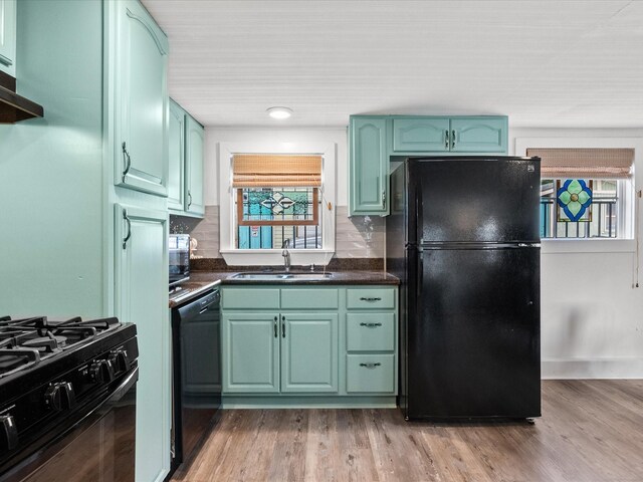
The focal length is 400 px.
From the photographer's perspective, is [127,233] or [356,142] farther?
[356,142]

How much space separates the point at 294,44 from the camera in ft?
6.42

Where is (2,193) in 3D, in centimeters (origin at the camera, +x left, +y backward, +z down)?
(107, -135, -16)

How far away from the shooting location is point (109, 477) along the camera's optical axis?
3.64 feet

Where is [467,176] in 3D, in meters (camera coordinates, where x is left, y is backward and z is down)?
(-0.91, -2.53, -0.40)

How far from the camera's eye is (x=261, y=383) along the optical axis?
277 cm

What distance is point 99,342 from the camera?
1.07m

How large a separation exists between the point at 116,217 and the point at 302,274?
2.01 m

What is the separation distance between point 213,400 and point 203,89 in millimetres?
1946

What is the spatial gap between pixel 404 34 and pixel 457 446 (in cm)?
220

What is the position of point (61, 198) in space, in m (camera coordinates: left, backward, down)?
(0.87, -1.35, -0.14)

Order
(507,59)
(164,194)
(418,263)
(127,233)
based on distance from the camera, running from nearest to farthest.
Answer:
(127,233) → (164,194) → (507,59) → (418,263)

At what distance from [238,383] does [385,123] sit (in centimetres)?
217

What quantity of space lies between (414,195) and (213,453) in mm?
1902

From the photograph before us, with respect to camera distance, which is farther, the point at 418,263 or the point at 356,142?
the point at 356,142

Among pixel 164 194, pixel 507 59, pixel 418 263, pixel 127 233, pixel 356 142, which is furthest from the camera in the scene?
pixel 356 142

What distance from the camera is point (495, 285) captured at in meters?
2.54

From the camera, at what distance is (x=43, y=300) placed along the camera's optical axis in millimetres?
1361

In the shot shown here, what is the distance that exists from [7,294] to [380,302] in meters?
2.05

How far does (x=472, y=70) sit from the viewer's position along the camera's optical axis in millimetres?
2266

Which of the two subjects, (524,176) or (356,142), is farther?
(356,142)

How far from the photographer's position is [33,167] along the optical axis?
1.35 metres

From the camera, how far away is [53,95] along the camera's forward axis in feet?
4.40
